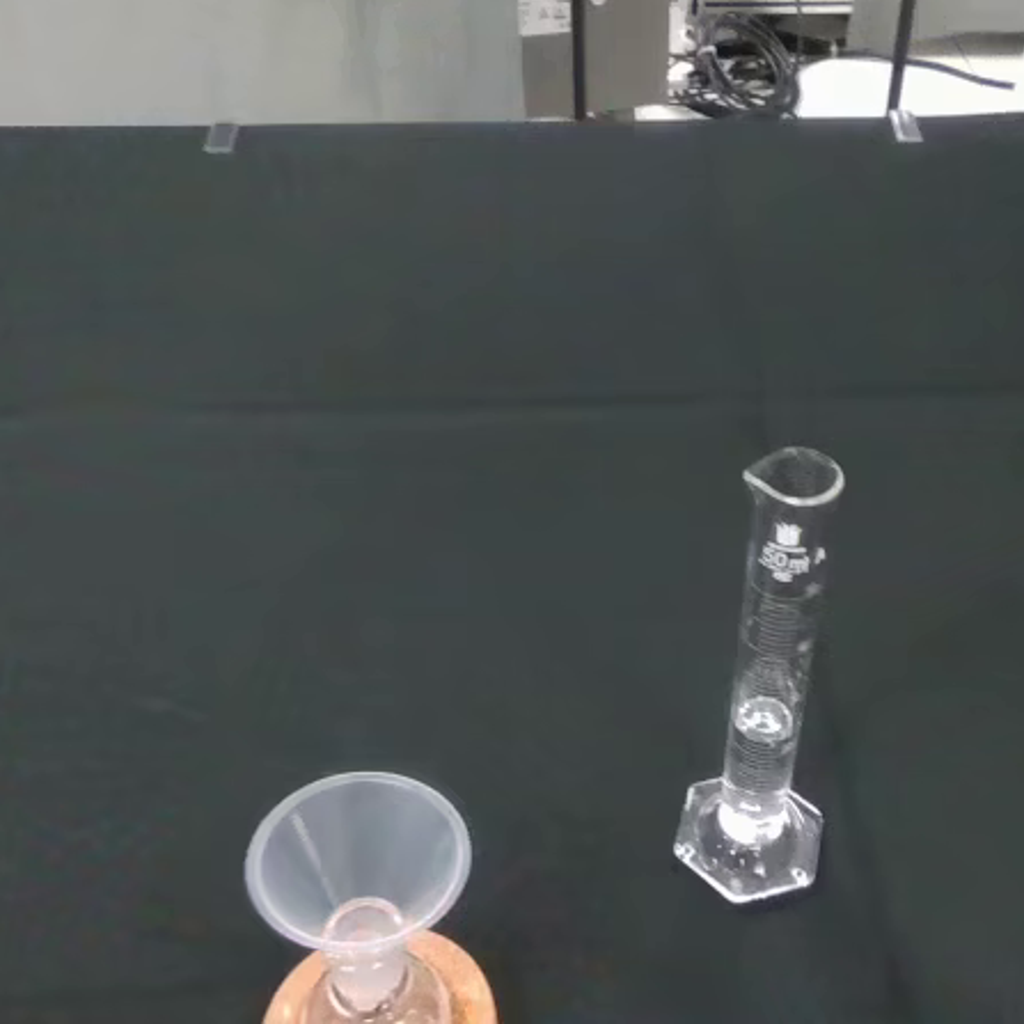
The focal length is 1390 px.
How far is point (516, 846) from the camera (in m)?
0.57
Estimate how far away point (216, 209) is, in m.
0.93
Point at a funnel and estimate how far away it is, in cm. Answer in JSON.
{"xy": [363, 857], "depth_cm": 43.4}
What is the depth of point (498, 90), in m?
1.97
